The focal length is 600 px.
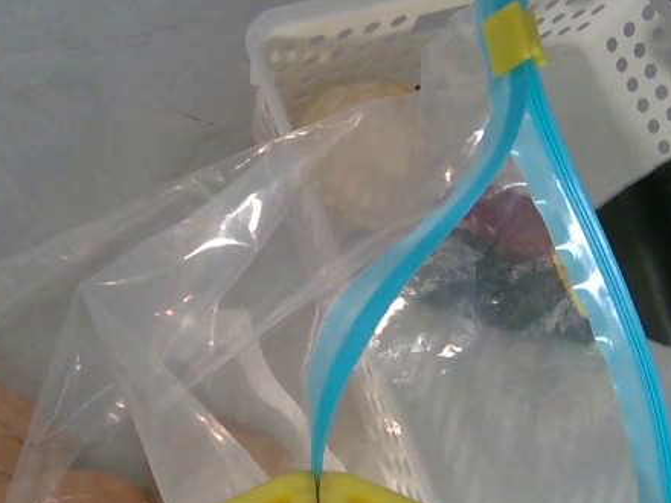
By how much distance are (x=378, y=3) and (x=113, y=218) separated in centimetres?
16.9

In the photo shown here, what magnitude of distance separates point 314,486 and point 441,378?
9.90 inches

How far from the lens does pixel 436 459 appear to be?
31.1 centimetres

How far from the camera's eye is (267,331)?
0.999 ft

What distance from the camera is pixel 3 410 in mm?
263

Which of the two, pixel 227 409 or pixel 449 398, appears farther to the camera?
pixel 449 398

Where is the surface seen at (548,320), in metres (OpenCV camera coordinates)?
(0.122, 0.040, 0.345)

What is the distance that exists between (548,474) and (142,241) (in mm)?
250

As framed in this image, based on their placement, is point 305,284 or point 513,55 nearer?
point 513,55

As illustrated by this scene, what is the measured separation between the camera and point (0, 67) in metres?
0.318

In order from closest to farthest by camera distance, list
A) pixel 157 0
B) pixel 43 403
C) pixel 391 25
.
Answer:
pixel 43 403 → pixel 391 25 → pixel 157 0

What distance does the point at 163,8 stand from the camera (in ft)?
1.149

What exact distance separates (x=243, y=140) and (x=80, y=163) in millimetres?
88

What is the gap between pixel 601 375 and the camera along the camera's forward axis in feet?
1.134

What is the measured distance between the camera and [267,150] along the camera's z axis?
320mm

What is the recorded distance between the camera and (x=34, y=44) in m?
0.326

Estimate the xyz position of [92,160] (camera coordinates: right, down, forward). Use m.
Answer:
(-0.129, -0.048, 0.315)

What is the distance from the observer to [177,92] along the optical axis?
1.106 ft

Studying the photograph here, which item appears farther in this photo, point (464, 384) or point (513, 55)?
point (464, 384)

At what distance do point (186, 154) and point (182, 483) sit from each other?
0.562 ft

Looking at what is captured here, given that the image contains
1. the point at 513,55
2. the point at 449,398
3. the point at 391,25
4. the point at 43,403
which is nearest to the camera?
the point at 513,55

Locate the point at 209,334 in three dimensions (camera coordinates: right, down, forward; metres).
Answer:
(-0.064, 0.042, 0.300)

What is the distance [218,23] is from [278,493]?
327mm
